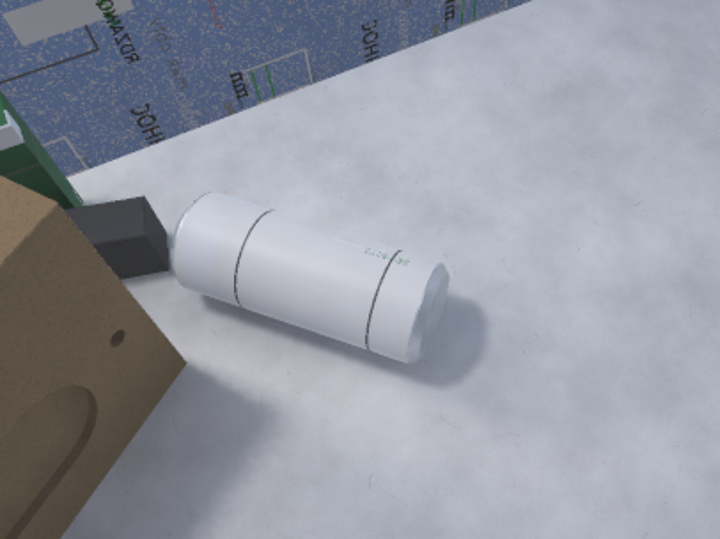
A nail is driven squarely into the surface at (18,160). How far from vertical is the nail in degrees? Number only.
90
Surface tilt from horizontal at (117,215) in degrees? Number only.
0
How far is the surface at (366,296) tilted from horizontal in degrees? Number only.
29
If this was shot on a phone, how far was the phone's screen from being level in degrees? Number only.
31
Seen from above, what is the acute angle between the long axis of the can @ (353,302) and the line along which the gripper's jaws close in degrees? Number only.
19
